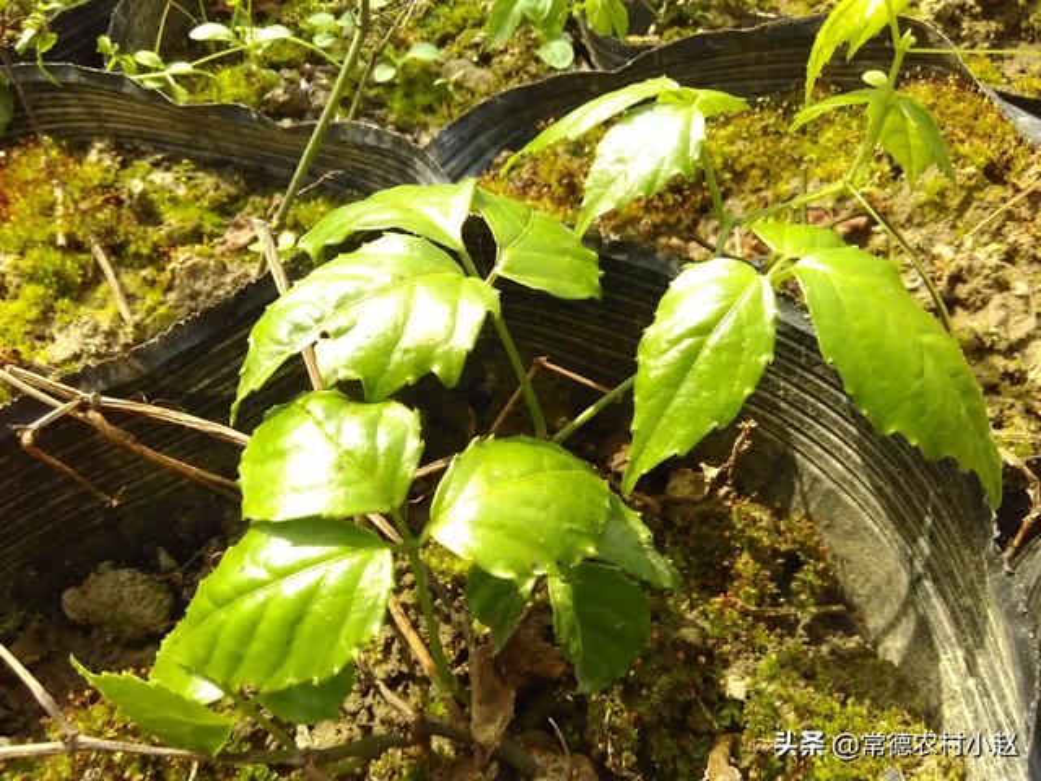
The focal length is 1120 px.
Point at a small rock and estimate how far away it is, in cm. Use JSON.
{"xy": [121, 604], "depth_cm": 29.8}
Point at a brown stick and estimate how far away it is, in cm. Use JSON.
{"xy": [283, 290], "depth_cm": 28.0}
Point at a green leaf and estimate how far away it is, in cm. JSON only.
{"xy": [374, 319], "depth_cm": 22.2}
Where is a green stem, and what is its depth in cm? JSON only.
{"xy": [426, 604], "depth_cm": 23.2}
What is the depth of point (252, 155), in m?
0.398
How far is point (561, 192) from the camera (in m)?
0.370
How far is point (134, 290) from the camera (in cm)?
36.9
